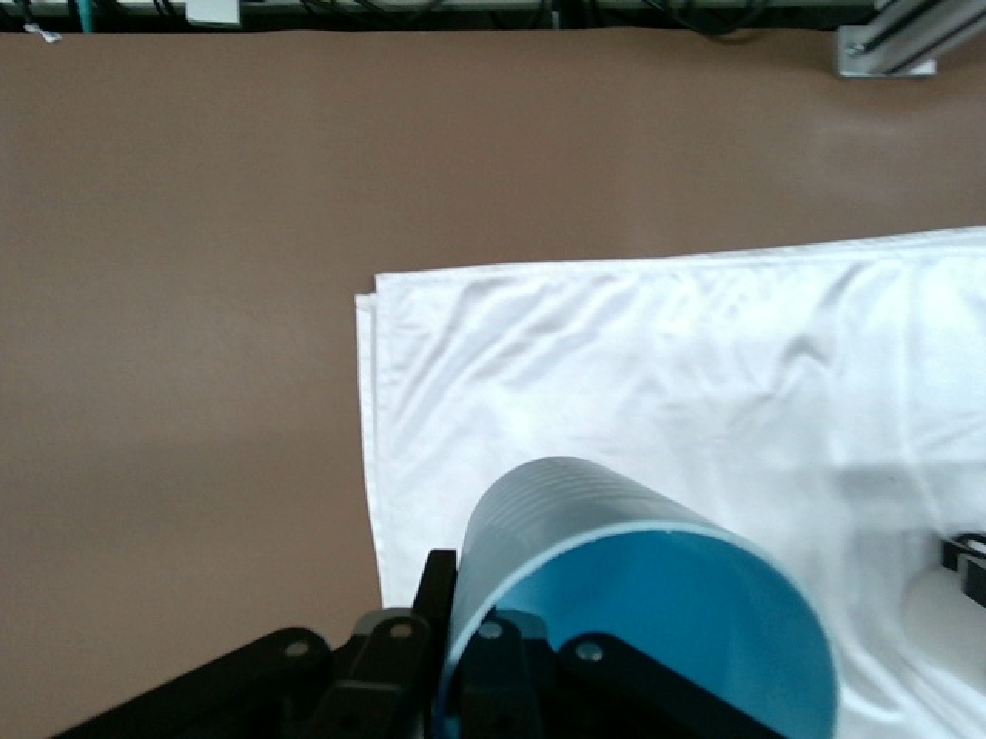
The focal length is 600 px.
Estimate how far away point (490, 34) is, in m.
0.474
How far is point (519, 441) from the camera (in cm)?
48.5
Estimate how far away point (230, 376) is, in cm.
46.8
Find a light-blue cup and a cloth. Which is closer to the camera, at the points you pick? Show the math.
Light-blue cup: at (764, 653), depth ≈ 14.9 cm
Cloth: at (795, 391), depth ≈ 49.9 cm
Comparison: 14.9 < 49.9
Closer to the camera: light-blue cup
